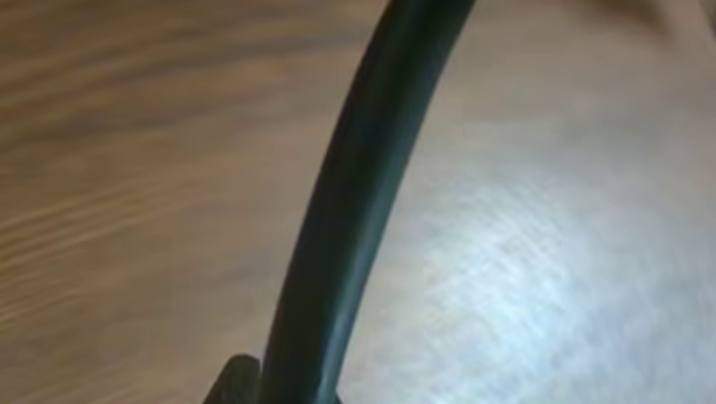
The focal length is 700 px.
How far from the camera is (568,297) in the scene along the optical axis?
0.228m

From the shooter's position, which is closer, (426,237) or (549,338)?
(426,237)

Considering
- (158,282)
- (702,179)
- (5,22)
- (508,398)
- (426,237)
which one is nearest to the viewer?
(5,22)

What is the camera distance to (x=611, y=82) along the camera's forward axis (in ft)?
0.745

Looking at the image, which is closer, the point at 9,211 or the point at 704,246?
the point at 9,211

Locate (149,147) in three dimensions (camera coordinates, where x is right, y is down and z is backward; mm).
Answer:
(-49, -13, -160)

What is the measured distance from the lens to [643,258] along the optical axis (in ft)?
0.793

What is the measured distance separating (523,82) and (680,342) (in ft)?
0.368

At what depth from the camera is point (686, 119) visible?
0.245 meters

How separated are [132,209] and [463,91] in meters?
0.098

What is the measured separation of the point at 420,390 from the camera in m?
0.204

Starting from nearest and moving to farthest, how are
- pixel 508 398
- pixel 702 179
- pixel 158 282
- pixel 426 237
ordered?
1. pixel 158 282
2. pixel 426 237
3. pixel 508 398
4. pixel 702 179

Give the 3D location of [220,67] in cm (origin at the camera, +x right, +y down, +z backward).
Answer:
(-3.4, -3.3, -16.6)

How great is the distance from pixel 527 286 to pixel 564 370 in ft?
0.105

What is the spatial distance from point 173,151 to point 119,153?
0.013 metres

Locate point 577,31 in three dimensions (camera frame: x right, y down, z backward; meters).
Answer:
(0.067, -0.053, -0.218)

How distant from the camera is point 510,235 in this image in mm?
214

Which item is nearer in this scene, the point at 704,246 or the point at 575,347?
the point at 575,347

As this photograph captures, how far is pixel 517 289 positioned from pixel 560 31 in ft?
0.259

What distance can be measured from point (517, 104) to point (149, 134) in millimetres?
109

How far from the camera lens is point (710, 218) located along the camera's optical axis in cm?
25.5

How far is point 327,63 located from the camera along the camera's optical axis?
0.179 metres

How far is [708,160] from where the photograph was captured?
0.252 m
